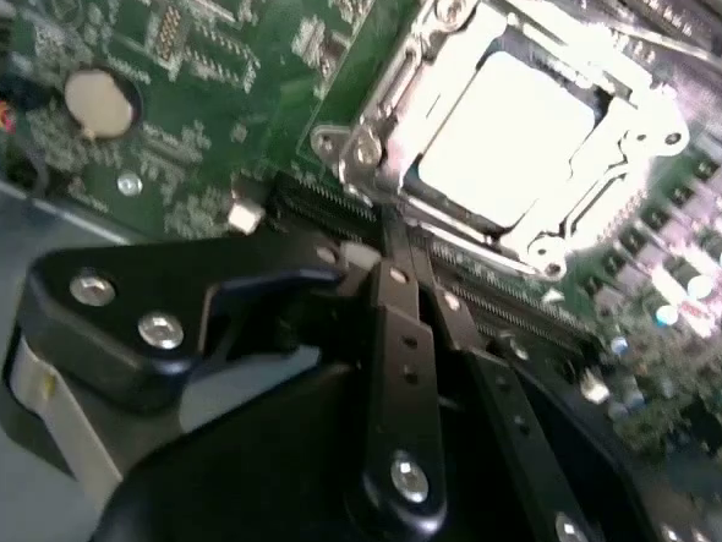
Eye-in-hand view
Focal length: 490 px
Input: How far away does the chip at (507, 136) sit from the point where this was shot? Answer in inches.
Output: 5.7 inches
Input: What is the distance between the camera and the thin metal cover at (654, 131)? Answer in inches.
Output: 5.8 inches
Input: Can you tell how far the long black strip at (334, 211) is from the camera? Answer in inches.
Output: 6.6 inches
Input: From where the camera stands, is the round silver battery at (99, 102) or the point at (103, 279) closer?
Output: the point at (103, 279)
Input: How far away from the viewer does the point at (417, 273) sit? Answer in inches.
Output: 5.1 inches
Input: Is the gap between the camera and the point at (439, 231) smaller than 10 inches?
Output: yes
